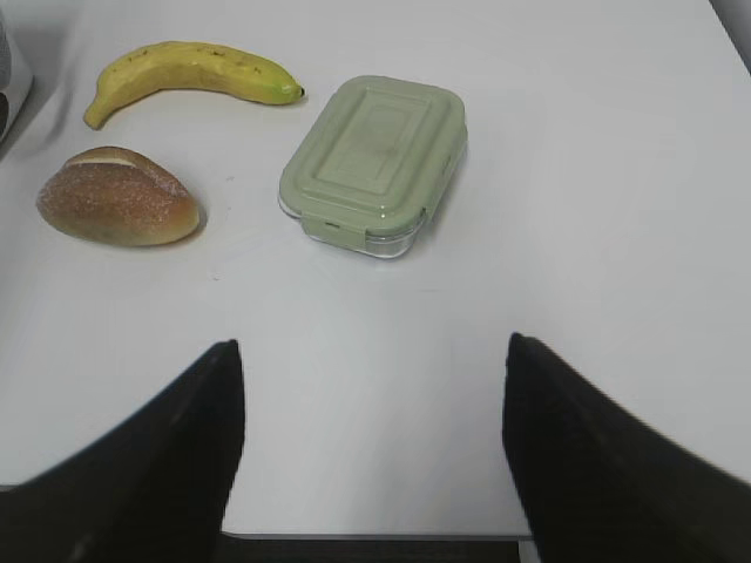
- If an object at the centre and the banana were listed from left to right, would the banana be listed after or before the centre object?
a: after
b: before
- b
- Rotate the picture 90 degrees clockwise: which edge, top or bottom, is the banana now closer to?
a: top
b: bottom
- a
